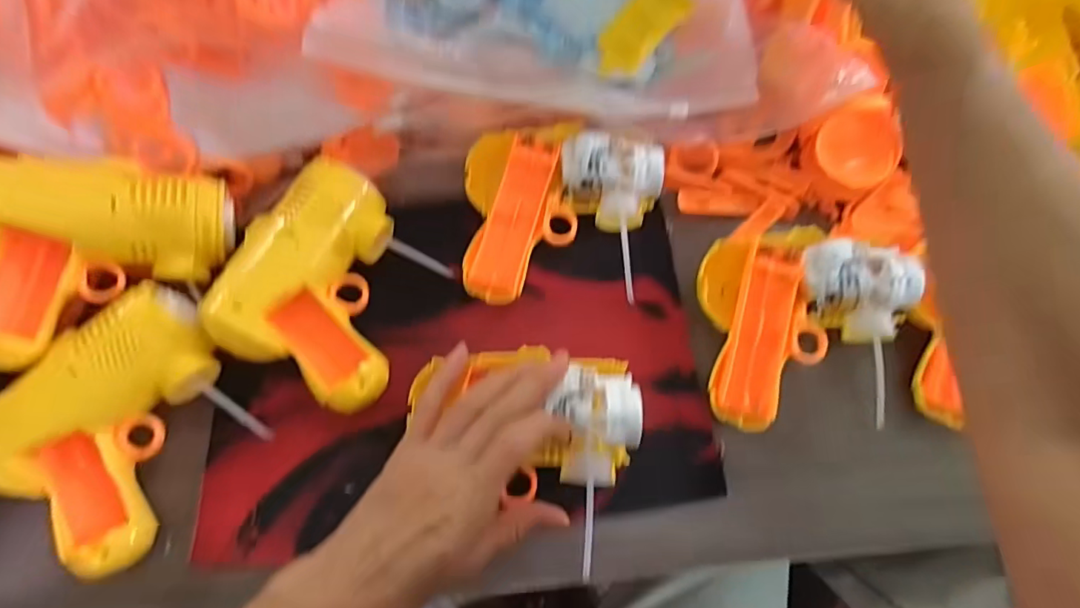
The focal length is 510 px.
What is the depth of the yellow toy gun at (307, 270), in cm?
32.8
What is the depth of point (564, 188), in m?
0.339
